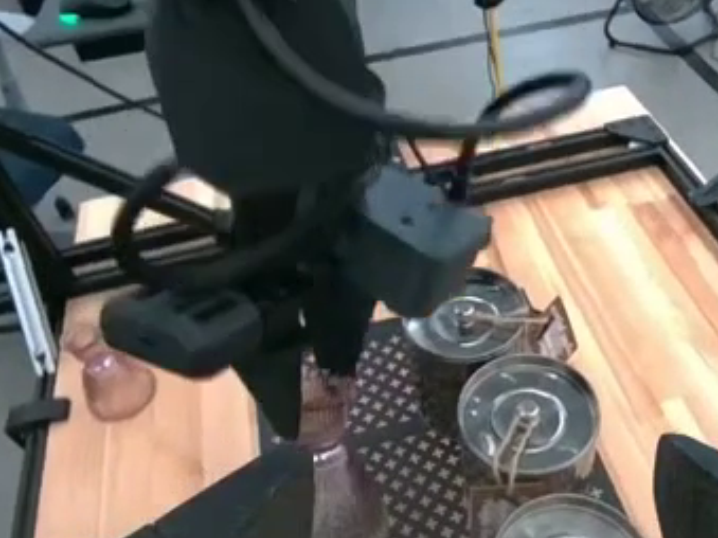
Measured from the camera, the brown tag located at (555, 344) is 41.7 cm away.
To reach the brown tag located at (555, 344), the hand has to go right.
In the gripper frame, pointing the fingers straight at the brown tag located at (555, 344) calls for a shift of 6.7 cm to the right and 8.9 cm down.
